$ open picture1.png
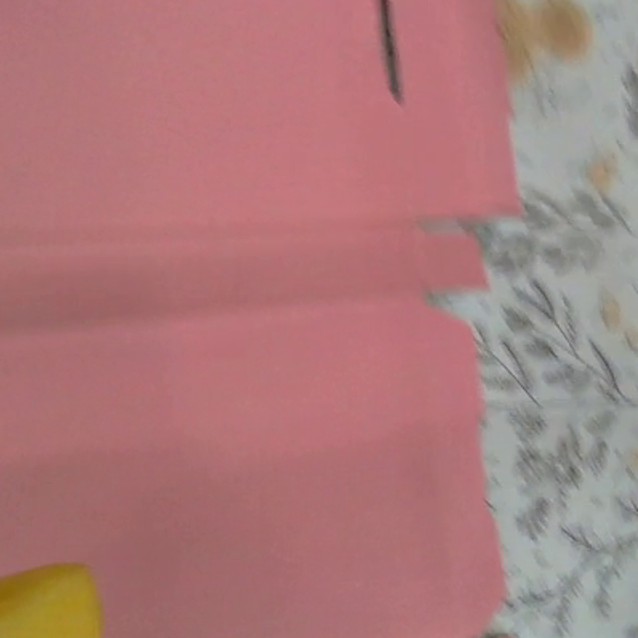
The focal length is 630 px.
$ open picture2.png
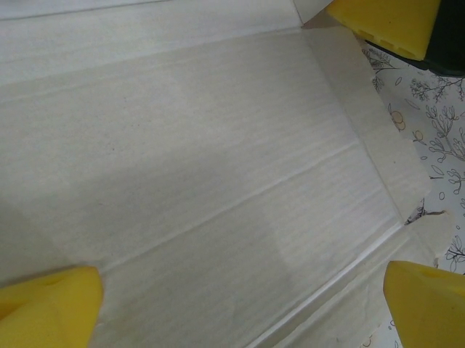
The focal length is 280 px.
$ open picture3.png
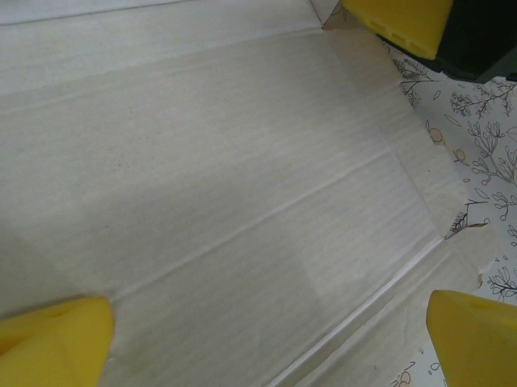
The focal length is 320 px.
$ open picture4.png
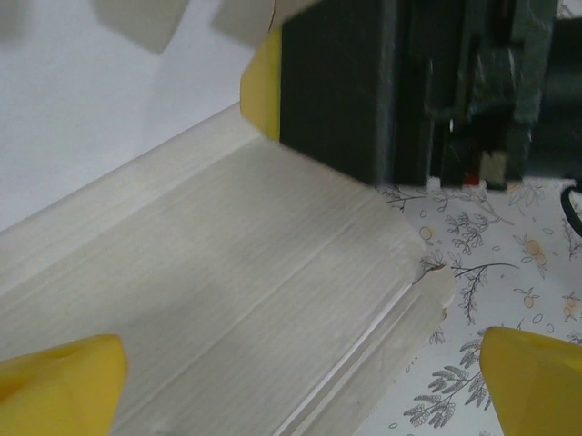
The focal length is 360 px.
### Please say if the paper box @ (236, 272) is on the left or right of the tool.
left

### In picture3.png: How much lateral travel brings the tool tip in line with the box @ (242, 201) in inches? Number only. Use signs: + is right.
-0.4

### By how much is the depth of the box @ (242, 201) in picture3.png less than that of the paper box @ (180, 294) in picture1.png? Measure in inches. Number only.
2.7

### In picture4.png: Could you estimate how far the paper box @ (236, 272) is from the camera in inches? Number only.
7.5

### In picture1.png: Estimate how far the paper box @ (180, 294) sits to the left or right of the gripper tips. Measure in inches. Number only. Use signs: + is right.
-2.7

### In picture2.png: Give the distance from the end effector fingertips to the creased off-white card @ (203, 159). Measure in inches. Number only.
2.1

